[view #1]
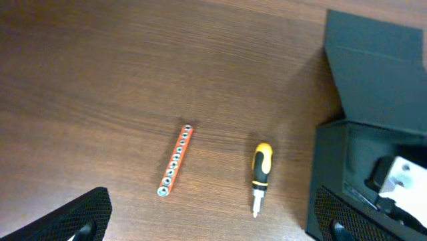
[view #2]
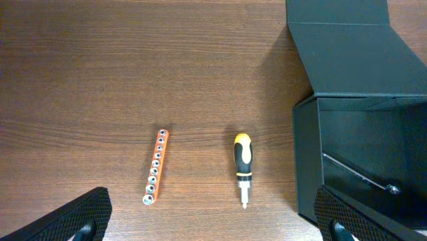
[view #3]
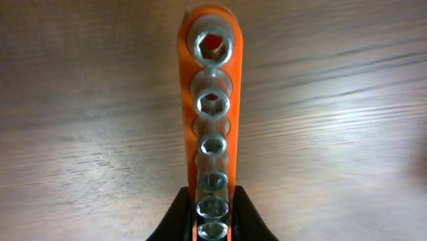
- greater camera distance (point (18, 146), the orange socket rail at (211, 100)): point (18, 146)
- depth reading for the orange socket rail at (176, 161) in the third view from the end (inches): 14
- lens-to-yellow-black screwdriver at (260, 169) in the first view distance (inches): 14
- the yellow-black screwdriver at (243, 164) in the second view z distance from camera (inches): 13
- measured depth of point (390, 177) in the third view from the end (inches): 9
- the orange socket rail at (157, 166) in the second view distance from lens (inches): 14
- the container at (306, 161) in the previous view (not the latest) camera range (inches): 13
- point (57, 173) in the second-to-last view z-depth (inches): 14
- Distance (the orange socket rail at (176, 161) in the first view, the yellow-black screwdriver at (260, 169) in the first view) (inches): 5
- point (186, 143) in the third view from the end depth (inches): 14
